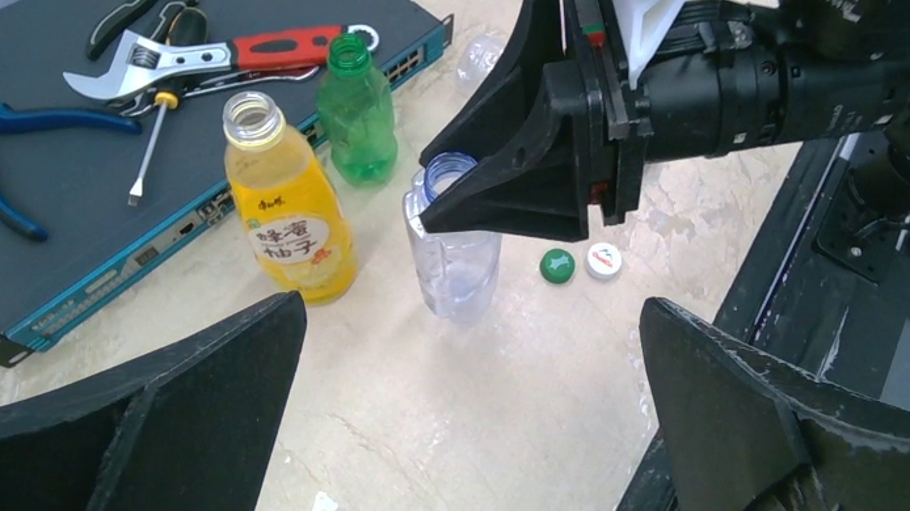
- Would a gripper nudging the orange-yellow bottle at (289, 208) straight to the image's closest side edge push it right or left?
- Left.
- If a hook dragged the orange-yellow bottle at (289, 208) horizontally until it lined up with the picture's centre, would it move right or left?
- Right.
